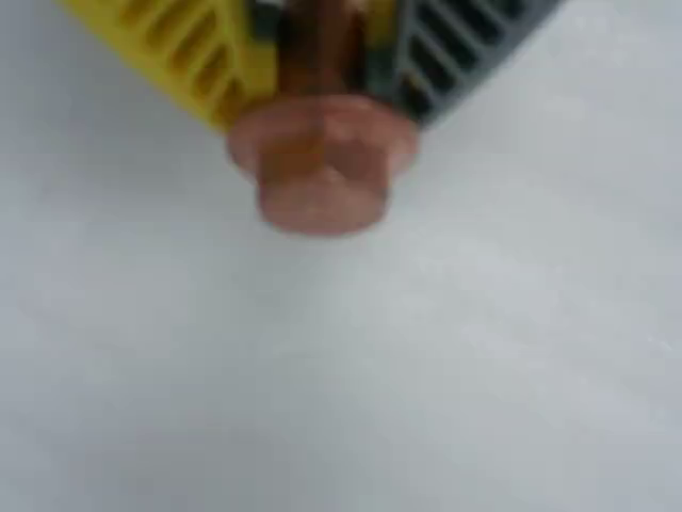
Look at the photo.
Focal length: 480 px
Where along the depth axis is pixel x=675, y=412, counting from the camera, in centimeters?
17.0
